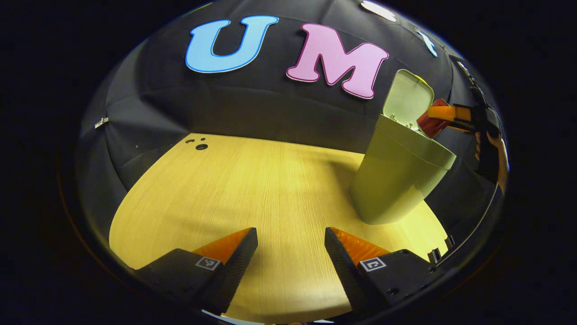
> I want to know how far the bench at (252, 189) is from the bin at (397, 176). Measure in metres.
0.356 m.
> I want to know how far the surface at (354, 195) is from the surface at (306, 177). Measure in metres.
0.172 m.
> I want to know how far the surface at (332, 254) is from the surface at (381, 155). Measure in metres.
0.288 m.
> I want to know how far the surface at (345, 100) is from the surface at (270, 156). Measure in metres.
0.389 m.
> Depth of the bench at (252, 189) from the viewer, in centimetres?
38.3 cm.
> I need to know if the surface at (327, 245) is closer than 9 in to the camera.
Yes.
